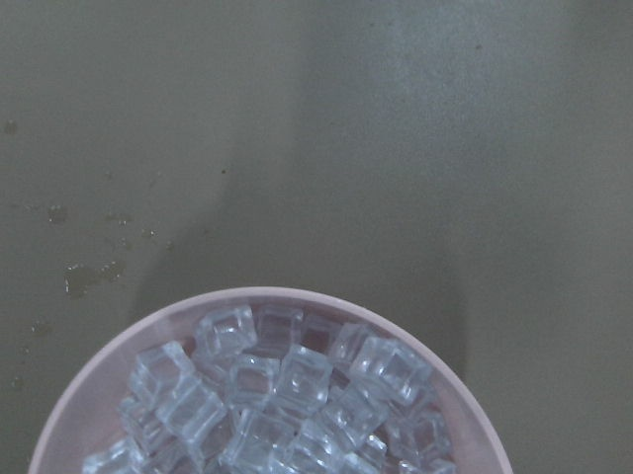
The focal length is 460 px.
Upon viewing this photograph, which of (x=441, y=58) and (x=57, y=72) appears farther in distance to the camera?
(x=57, y=72)

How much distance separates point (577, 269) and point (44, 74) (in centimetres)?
37.2

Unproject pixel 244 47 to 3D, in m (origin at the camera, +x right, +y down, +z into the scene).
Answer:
(-0.048, -0.125, 0.303)

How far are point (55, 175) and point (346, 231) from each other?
7.86 inches

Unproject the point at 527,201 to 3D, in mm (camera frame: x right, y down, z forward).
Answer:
(130, -21, 282)

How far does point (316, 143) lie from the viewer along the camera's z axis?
0.966 feet

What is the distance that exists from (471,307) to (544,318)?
44 millimetres

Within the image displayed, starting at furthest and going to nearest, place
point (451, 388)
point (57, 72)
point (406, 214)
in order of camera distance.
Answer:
point (57, 72)
point (406, 214)
point (451, 388)

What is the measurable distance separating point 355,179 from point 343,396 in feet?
0.439

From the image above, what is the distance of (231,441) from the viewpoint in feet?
0.747

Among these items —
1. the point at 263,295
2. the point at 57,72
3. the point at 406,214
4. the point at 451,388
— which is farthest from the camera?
the point at 57,72

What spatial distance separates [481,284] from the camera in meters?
0.281

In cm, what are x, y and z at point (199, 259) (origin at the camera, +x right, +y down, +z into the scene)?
(-7.6, 1.5, 29.6)

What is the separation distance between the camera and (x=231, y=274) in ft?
0.962

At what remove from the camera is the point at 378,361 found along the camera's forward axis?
208 mm

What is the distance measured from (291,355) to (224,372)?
0.035 m

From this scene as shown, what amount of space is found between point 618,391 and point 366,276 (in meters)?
0.164

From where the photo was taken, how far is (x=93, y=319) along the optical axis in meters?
0.299

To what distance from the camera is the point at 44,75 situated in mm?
313

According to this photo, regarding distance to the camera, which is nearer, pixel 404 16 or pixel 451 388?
pixel 451 388

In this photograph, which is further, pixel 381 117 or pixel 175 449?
pixel 381 117

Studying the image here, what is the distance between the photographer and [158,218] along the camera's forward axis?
0.300 meters

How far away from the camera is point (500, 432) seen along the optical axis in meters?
0.274
